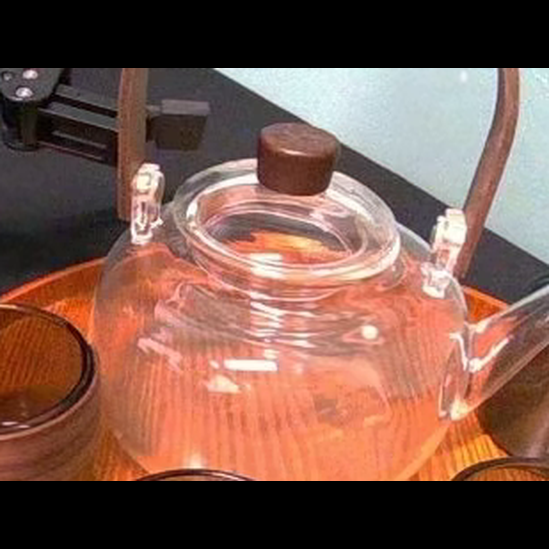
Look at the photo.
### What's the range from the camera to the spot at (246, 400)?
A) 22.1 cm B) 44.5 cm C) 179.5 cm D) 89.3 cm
A)

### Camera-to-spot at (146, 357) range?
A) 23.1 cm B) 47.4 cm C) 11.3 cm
A)

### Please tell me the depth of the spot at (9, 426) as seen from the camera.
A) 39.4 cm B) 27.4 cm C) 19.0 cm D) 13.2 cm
C)

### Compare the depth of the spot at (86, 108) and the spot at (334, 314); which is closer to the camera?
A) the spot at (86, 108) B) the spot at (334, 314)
B)

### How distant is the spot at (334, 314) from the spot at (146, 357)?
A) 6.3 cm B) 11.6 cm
A)

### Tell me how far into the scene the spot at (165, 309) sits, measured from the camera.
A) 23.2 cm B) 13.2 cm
A)

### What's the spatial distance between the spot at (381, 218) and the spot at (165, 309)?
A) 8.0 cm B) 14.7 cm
A)

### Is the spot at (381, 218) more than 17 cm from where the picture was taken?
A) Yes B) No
A)

